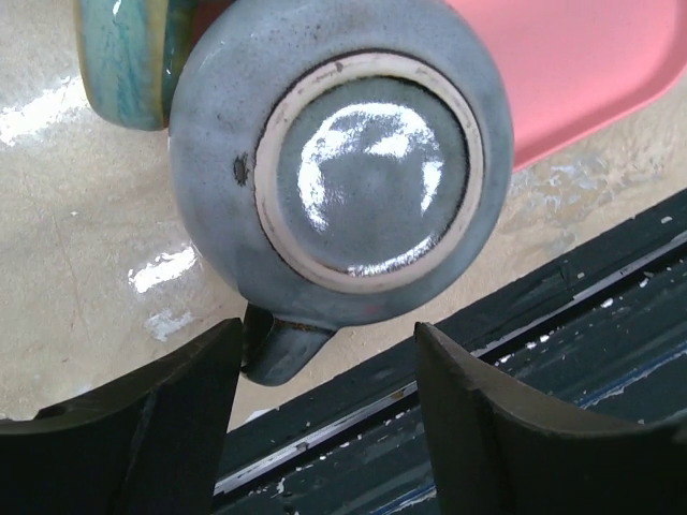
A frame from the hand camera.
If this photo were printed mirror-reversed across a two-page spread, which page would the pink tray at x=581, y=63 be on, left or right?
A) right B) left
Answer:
B
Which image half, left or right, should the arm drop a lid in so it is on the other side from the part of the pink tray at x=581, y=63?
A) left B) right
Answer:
A
